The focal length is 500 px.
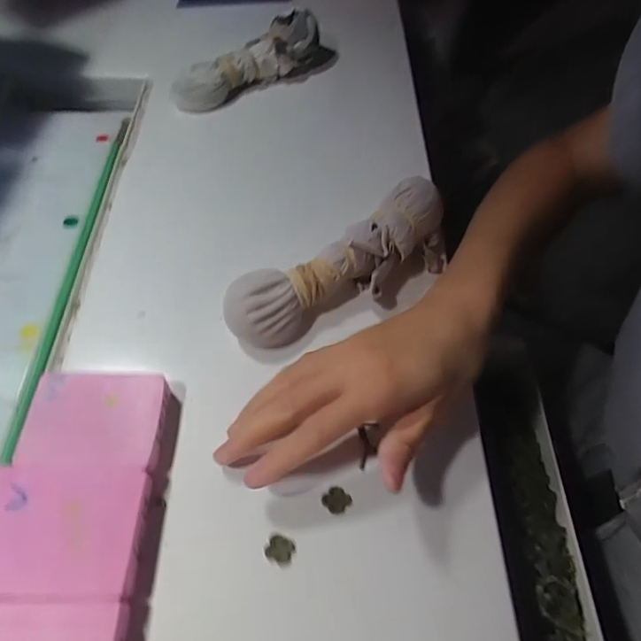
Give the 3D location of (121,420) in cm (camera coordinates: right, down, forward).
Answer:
(-10.7, 5.4, 26.8)

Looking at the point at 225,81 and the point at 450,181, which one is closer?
the point at 225,81

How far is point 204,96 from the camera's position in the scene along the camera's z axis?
432 mm

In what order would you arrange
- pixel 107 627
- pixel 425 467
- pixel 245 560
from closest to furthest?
pixel 107 627 → pixel 245 560 → pixel 425 467

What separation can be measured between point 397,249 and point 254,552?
0.201 m

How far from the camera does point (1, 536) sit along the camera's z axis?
232 mm

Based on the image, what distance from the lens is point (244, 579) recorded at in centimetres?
24.6

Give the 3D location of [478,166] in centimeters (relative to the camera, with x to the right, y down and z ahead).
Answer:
(25.3, -24.6, 79.3)

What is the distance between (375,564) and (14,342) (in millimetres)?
247

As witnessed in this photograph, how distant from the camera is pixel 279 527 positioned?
10.18 inches

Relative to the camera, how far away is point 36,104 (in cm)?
44.7

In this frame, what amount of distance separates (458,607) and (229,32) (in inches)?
23.73

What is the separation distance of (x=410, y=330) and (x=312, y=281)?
75 millimetres

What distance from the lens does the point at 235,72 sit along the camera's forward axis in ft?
1.435

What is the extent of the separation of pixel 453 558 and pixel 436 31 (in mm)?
655

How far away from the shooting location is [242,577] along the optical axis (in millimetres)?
246

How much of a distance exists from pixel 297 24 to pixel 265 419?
35.9 centimetres

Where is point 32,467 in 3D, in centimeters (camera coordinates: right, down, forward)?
(-14.6, 7.4, 25.1)

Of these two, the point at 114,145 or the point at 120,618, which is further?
the point at 114,145

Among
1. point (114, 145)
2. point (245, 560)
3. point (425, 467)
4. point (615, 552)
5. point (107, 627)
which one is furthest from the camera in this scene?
point (114, 145)

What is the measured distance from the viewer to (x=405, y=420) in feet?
0.828

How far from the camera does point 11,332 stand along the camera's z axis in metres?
0.306
